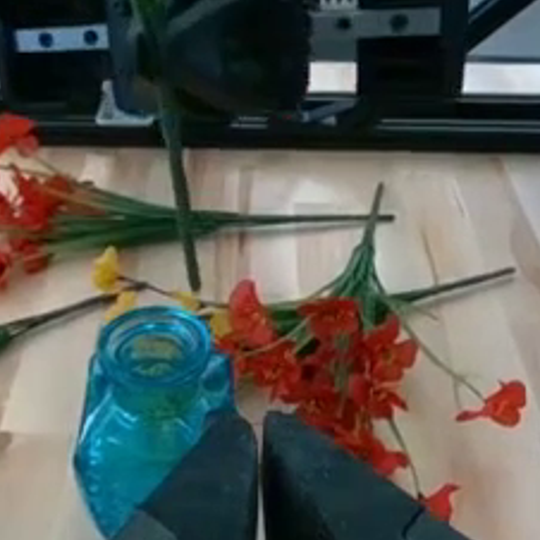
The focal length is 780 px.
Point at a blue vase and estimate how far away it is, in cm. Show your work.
Location: (144, 409)
Endpoints: (75, 466), (207, 328)
Apparent size = √((207 − 75)² + (466 − 328)²) = 191 px
Real size ≈ 8.0 cm
Distance = focal length × real size ÷ apparent size = 780 × 8.0 ÷ 191 = 32.7 cm
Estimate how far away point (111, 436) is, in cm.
31.5
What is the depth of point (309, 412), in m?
0.424
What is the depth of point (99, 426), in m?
0.319
